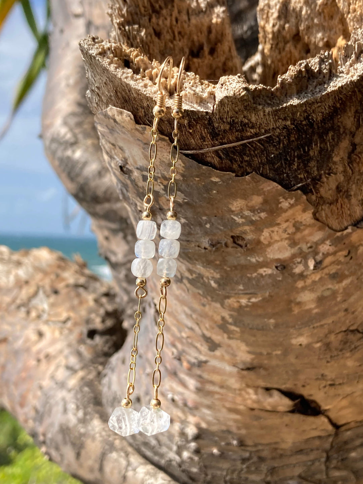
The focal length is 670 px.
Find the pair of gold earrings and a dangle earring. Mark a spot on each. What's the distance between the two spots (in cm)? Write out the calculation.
Pair of gold earrings: pixel (163, 268), depth ~ 16.1 cm
Dangle earring: pixel (143, 268), depth ~ 16.5 cm
Difference across the image ~ 0.5 cm
Depth difference = 16.5 - 16.1 = 0.4 cm
Total distance = sqrt(difference across the image**2 + depth difference**2) = sqrt(0.5**2 + 0.4**2) = 0.6 cm
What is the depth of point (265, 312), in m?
0.164
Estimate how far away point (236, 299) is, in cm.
16.3
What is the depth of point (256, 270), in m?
0.157
